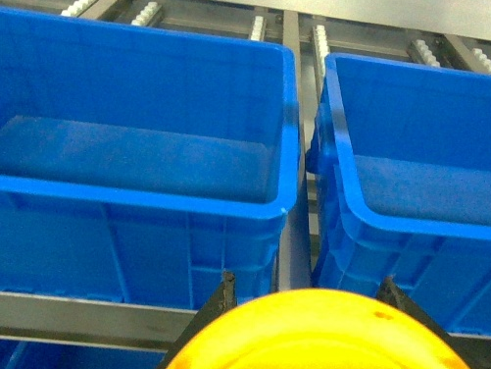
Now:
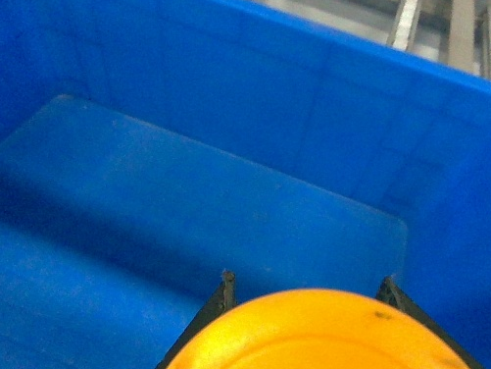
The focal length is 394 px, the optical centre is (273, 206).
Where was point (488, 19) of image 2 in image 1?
[313, 34]
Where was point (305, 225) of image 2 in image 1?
[201, 157]
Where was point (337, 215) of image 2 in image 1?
[221, 149]
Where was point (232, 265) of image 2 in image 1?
[159, 185]
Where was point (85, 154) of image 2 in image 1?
[44, 146]
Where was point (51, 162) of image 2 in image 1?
[21, 154]
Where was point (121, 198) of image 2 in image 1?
[76, 165]
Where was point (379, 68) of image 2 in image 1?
[213, 47]
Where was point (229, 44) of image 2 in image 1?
[127, 52]
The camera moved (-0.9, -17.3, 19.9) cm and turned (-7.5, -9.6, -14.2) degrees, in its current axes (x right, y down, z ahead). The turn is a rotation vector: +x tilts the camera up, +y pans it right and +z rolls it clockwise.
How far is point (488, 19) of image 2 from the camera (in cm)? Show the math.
Same point in image 1: (313, 34)
Lens distortion: small
Without the rotation = (313, 34) rotated by (7.5, 9.6, 14.2) degrees = (439, -14)
Parallax in x = 439 - 488 = -49 px
Pixels from centre = 439 - 273 = 166 px
Depth = (focal length * move right - pixels from centre * move ahead) / parallax = (394 * (-0.9) - 166 * 19.9) / (-49) = (-354.6 - 3303.4) / (-49) = -3658 / (-49) = 74.7 cm
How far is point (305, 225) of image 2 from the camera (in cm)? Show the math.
Same point in image 1: (201, 157)
Lens distortion: small
Without the rotation = (201, 157) rotated by (7.5, 9.6, 14.2) degrees = (287, 97)
Parallax in y = 97 - 225 = -128 px
Pixels from centre = 97 - 206 = -109 px
Depth = (focal length * move down - pixels from centre * move ahead) / parallax = (394 * (-17.3) - (-109) * 19.9) / (-128) = (-6816.2 - (-2169.1)) / (-128) = -4647.1 / (-128) = 36.3 cm
